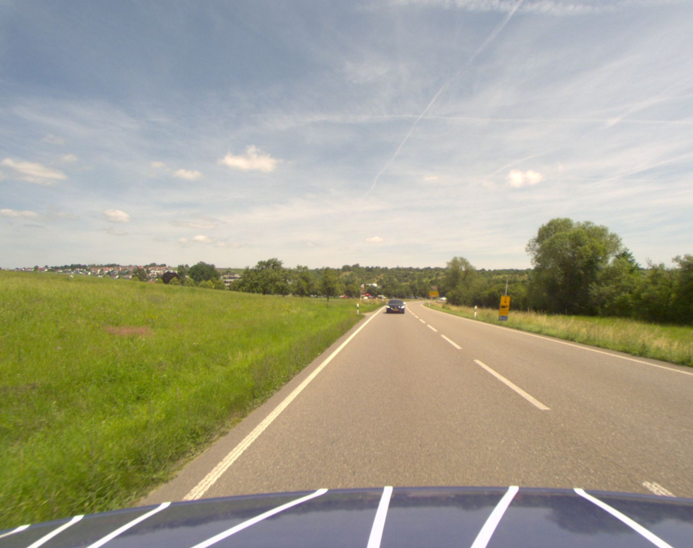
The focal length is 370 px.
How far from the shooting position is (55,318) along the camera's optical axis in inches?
481

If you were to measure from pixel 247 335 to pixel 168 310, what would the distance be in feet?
16.8

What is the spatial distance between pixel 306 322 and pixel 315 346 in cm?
1006

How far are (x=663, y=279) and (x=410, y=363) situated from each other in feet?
138

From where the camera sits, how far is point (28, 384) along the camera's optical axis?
21.3ft

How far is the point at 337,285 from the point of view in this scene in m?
64.3

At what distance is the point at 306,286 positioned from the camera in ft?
217

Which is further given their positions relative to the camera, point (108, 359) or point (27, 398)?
point (108, 359)

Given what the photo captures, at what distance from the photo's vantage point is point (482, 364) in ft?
27.9

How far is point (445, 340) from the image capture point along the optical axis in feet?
44.2

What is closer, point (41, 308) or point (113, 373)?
point (113, 373)

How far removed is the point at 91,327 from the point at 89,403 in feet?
19.3

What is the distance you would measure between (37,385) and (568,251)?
58.6 m

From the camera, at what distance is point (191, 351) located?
33.6 ft

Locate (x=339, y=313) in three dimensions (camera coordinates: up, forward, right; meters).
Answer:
(-3.36, 31.24, -0.38)

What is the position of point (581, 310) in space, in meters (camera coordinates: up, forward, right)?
(-5.22, 49.65, 34.20)

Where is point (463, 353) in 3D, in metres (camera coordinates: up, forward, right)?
(-2.29, 10.19, 3.40)

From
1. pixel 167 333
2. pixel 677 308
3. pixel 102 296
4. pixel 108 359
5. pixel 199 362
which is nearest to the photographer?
pixel 108 359

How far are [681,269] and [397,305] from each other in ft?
91.5

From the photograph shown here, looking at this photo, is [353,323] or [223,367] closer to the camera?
[223,367]

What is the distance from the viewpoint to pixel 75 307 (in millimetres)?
14643

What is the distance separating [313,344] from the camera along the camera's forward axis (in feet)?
35.2

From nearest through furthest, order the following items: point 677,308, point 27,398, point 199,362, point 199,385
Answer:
point 27,398 < point 199,385 < point 199,362 < point 677,308
